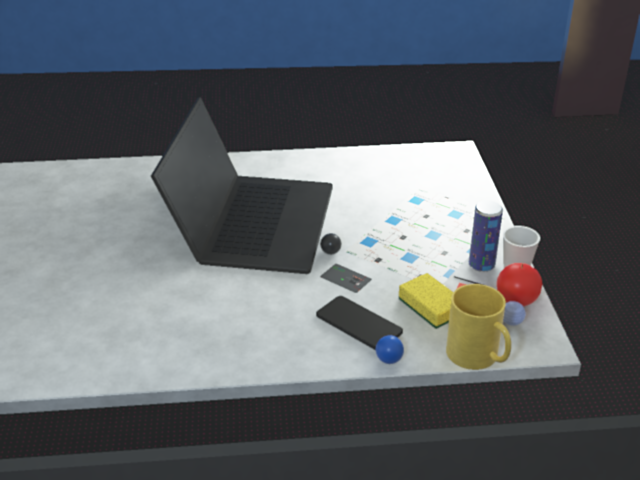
the depth at the cup at (x=519, y=245) in metres?
1.6 m
the ball at (x=330, y=243) vs the mug at (x=476, y=332), which is further away
The ball
Camera-to-phone at (x=357, y=321) range in metres?
1.5 m
